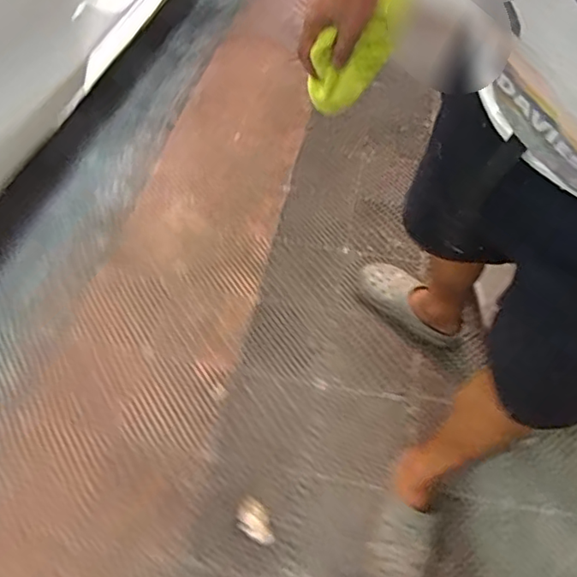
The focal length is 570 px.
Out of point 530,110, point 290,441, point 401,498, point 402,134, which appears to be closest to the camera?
point 530,110

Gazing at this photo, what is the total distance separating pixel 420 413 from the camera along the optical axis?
1.25m

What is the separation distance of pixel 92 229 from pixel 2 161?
31.6cm

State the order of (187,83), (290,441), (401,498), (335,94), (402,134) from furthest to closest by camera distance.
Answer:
1. (187,83)
2. (402,134)
3. (290,441)
4. (401,498)
5. (335,94)

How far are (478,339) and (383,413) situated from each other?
290 mm

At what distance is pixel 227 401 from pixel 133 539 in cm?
31.9

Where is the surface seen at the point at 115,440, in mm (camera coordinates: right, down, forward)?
(-350, 308, 1192)

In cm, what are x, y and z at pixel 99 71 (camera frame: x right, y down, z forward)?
(-50.5, -58.3, 153.0)

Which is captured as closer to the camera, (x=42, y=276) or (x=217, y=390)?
(x=217, y=390)

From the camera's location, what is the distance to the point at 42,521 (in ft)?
3.67

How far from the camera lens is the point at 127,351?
131.0 cm

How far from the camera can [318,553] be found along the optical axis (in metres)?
1.08

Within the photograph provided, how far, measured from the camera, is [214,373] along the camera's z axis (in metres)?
1.31

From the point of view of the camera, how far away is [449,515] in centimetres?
112.9

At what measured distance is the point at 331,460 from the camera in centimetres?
119.3

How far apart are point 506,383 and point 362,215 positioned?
89.1cm

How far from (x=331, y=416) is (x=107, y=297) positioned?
59.4 cm

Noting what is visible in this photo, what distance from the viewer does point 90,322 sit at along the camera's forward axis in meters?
1.33

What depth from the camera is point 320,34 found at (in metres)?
0.66

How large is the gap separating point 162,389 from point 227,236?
461 mm

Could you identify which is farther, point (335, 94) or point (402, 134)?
point (402, 134)

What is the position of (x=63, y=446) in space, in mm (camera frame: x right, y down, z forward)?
(-449, 315, 1179)

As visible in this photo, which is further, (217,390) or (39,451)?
(217,390)
